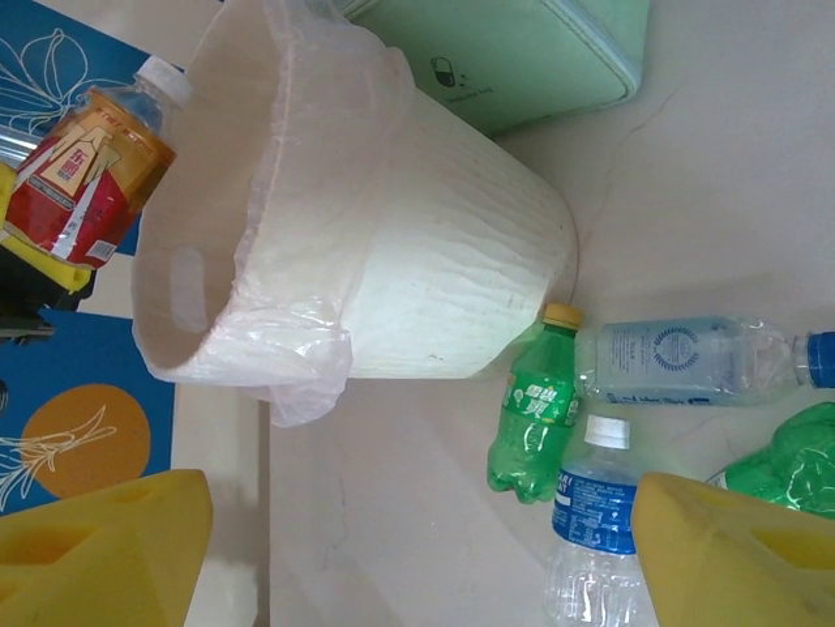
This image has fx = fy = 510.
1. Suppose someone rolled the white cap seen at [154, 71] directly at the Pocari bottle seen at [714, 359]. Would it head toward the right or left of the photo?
right
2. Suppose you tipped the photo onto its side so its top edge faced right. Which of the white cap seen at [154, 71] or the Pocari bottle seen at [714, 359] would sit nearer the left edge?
the Pocari bottle
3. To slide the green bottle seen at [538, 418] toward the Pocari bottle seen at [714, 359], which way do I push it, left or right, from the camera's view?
right
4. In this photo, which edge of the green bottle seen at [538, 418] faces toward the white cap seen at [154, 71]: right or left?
left
